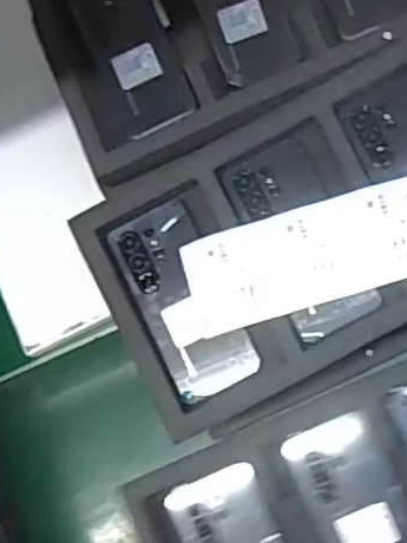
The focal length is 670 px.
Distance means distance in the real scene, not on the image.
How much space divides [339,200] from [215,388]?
0.195 metres

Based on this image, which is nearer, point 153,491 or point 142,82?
point 153,491

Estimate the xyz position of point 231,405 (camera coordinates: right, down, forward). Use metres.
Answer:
(0.025, 0.117, 0.583)

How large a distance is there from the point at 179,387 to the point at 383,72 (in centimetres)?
32.4

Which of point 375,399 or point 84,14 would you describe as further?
point 84,14

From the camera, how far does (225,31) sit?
0.684m

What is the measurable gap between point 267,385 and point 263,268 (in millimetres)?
101

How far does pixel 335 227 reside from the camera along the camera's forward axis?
0.569 m

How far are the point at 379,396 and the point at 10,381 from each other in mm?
430

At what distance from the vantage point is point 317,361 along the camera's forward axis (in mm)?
569

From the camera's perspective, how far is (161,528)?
1.961 feet

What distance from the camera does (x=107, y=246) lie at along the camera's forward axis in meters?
0.618

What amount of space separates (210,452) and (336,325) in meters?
0.161

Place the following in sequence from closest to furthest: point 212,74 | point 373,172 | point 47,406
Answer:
point 373,172, point 212,74, point 47,406

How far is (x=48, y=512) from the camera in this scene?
2.572 feet

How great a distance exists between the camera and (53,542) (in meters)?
0.776

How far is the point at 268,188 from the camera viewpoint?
59.9cm

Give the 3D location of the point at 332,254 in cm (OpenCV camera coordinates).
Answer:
(11.0, -1.4, 57.0)

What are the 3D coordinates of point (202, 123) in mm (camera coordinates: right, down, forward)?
(2, -135, 649)

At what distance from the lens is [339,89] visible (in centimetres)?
58.7

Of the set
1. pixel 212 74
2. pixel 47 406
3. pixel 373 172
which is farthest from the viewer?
pixel 47 406

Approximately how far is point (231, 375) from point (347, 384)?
10.4 cm
